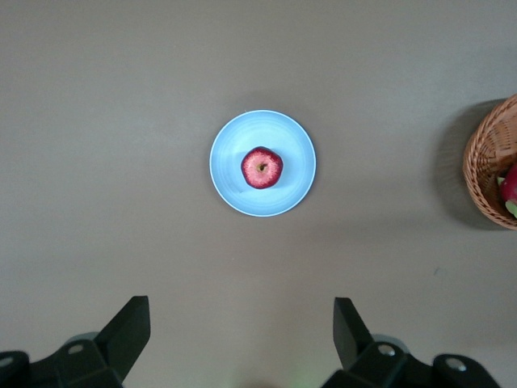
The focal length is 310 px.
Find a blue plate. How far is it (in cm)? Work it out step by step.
Location: (266, 128)
Edges: (262, 110), (262, 216)
Span in the image = 216 − 110 = 106 px
Actual span ≈ 19.9 cm
Distance from the camera = focal length × actual span / span in the image = 310 × 19.9 / 106 = 58.2 cm
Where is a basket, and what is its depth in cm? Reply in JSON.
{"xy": [490, 151], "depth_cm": 57.5}
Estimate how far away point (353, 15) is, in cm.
56.4
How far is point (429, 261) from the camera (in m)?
0.63
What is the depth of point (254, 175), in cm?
53.2
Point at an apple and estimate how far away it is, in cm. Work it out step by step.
Location: (262, 165)
Edges: (252, 187), (270, 150)
Span in the image = √((270 − 252)² + (187 − 150)²) = 41 px
Actual span ≈ 6.8 cm
Distance from the camera = focal length × actual span / span in the image = 310 × 6.8 / 41 = 51.4 cm
